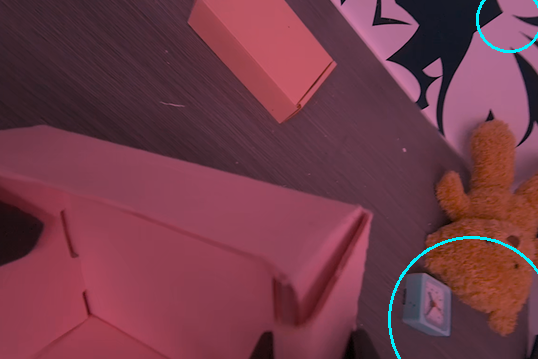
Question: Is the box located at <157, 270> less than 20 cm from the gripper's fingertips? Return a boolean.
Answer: True

